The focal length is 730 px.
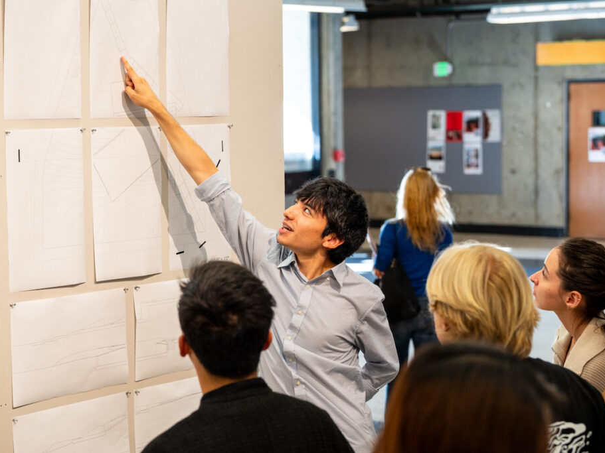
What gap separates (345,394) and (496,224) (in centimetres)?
1078

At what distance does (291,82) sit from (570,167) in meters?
5.49

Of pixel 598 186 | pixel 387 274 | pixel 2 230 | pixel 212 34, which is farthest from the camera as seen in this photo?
pixel 598 186

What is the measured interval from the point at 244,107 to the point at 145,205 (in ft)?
1.73

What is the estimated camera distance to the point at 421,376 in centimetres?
95

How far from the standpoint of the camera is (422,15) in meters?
12.1

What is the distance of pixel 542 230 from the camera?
39.5 ft

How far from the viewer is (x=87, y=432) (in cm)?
227

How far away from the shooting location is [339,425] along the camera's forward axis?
217cm

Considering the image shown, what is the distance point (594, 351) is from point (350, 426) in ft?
2.42

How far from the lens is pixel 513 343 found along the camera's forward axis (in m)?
1.49

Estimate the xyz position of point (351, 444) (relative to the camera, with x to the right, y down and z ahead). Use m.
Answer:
(0.15, 0.66, 2.20)

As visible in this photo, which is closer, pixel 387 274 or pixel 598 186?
pixel 387 274

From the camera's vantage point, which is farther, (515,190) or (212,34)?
(515,190)

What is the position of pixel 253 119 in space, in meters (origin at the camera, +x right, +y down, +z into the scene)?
(-0.18, -0.39, 2.62)

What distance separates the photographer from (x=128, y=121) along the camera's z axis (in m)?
2.27

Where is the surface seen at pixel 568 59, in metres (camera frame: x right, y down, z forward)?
(4.17, -2.63, 11.34)

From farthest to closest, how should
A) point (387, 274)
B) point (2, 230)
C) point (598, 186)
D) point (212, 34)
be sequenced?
point (598, 186)
point (387, 274)
point (212, 34)
point (2, 230)

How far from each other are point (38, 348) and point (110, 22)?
3.26ft

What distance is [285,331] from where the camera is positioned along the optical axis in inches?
84.5

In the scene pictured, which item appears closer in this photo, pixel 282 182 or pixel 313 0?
pixel 282 182

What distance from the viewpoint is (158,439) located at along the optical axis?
4.23ft

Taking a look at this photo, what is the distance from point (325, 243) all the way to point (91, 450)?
0.98 metres
